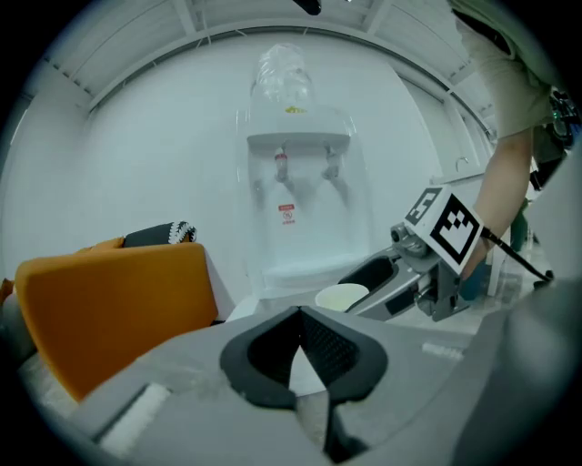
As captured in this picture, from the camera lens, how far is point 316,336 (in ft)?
0.266

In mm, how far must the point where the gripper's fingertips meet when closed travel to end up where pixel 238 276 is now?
601

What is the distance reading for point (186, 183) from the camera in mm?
581

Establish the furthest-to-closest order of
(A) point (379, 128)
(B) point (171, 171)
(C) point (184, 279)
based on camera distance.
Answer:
(A) point (379, 128), (B) point (171, 171), (C) point (184, 279)

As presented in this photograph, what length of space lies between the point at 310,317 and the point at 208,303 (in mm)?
649

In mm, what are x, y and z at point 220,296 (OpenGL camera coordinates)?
(-371, -310, -609)

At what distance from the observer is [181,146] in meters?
0.566

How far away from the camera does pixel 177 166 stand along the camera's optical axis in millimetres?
569

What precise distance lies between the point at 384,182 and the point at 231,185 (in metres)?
0.851

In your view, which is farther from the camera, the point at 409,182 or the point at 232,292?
the point at 409,182

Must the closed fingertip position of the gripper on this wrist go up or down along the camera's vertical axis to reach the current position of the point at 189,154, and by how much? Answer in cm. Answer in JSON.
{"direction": "up", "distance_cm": 49.0}

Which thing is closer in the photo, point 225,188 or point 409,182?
point 225,188

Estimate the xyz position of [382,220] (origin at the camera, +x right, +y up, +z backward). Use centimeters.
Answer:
(50.3, 8.0, -70.8)

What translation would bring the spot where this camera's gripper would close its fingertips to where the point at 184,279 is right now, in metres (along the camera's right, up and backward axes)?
(-0.415, -0.114, -0.305)

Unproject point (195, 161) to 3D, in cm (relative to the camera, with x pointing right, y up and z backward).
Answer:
(-51.8, 38.6, -58.3)

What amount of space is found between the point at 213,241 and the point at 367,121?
46.62 inches

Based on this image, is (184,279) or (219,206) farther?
(219,206)

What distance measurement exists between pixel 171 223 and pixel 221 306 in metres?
0.498

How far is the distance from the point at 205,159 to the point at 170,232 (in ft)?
1.343

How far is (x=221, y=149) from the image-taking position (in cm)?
60.0

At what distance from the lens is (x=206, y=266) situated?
0.604 meters

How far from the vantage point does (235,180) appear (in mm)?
617

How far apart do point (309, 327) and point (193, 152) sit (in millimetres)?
902

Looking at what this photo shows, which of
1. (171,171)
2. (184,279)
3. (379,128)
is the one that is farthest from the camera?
(379,128)

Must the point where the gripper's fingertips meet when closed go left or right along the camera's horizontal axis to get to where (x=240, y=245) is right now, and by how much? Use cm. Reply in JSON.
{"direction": "left", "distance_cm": 26.3}

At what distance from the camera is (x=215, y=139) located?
0.592m

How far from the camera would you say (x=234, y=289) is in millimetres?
619
